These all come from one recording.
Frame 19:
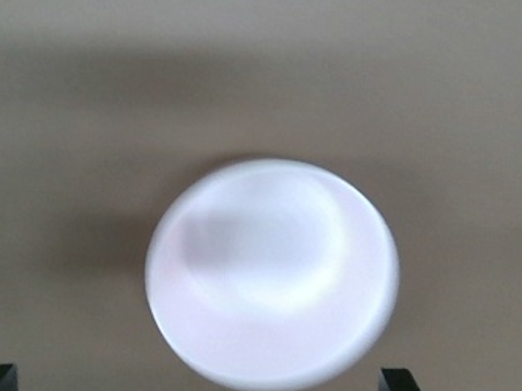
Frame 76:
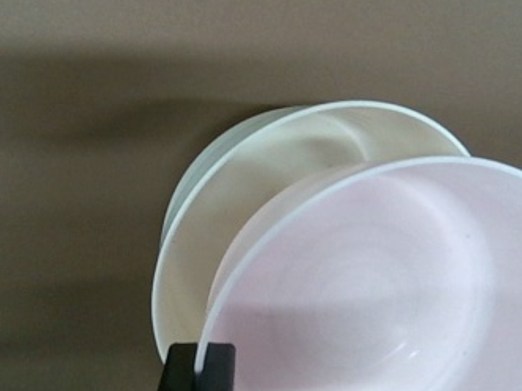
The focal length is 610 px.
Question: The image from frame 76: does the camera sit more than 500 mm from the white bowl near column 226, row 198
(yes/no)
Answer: no

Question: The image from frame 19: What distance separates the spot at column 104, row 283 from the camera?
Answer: 345 mm

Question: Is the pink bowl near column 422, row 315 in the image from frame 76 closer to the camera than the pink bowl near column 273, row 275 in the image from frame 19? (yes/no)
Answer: yes

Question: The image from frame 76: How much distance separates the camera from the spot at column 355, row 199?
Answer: 195 mm

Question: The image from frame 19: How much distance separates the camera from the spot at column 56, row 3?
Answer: 290 mm

